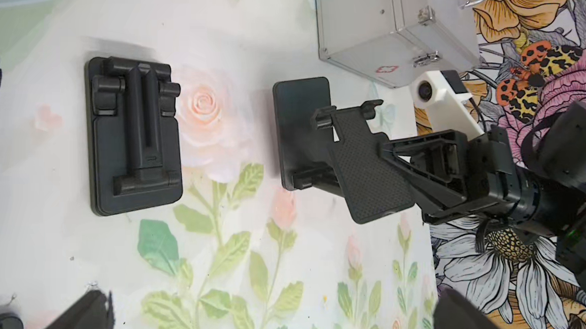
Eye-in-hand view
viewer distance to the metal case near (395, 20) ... 43.1 cm
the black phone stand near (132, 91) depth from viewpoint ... 26.5 cm
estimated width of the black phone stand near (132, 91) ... 6.9 cm
